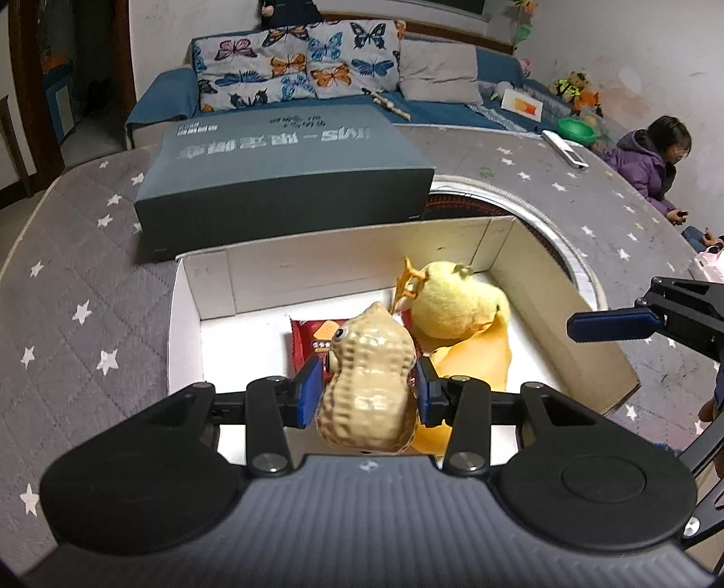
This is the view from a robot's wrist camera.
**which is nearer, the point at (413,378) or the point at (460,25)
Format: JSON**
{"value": "point at (413,378)"}

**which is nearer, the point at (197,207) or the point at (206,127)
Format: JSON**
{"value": "point at (197,207)"}

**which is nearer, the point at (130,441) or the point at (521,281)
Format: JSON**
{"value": "point at (130,441)"}

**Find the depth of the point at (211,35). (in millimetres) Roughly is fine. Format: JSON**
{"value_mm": 1295}

